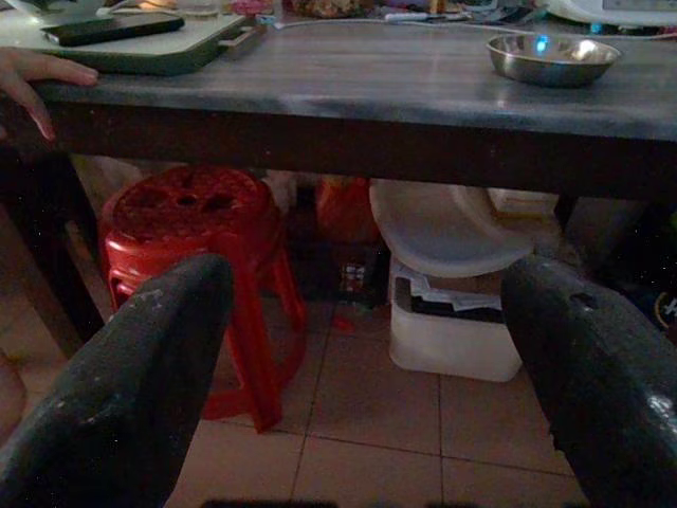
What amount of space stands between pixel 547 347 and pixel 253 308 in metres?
0.656

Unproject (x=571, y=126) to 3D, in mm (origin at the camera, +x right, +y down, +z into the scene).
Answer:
(199, -110, 380)

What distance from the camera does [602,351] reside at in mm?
66

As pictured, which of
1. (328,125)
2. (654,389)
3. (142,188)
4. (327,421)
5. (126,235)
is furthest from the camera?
(327,421)

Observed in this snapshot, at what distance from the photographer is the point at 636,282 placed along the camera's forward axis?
3.346 ft

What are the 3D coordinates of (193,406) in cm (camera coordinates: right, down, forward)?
(-2.7, 2.8, 7.8)

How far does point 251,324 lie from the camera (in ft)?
2.351

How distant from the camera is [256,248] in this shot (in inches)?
27.01

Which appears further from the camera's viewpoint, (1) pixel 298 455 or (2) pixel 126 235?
(1) pixel 298 455

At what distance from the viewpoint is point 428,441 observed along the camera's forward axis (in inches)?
34.18

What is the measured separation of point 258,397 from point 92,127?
0.548 meters

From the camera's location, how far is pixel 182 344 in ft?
0.236

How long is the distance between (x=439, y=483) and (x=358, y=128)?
699mm

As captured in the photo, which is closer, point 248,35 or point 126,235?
point 248,35

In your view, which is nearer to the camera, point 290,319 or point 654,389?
point 654,389

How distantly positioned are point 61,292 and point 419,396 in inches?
27.96

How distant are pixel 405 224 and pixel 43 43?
0.681 metres

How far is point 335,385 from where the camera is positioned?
95.6cm

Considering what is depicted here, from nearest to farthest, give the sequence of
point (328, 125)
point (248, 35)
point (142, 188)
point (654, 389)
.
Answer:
point (654, 389), point (328, 125), point (248, 35), point (142, 188)

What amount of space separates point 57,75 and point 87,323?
1.647 feet

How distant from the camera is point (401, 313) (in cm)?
87.4

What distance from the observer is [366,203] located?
1017mm

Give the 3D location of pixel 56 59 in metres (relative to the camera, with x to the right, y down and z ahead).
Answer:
(-0.273, -0.183, 0.409)
